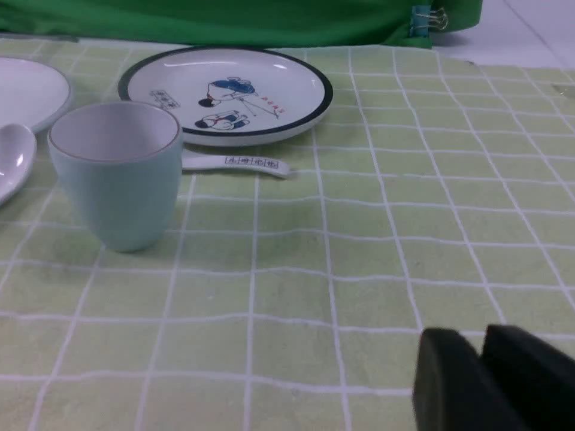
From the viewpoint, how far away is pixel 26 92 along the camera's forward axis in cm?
48.2

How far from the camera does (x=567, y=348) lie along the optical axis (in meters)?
0.294

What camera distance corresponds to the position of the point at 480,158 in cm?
44.8

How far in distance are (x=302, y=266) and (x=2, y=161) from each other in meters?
0.219

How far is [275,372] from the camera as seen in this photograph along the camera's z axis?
10.53 inches

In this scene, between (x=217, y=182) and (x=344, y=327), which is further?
(x=217, y=182)

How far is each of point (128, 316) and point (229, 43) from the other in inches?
16.45

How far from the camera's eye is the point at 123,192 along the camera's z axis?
0.945 ft

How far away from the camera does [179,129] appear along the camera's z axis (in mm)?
306

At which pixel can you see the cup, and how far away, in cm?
(117, 174), 28.0 cm

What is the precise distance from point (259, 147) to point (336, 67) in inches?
7.69

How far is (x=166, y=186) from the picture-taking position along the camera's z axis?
1.000ft

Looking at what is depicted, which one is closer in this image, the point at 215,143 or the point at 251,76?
the point at 215,143

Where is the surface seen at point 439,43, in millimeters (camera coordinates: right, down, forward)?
(183, -207, 667)

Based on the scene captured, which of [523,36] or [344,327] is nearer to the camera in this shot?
[344,327]

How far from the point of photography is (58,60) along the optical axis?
0.562 meters

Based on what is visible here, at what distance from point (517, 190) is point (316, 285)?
0.624ft

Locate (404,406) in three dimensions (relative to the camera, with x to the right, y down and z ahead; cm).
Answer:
(5.5, 9.0, 25.8)
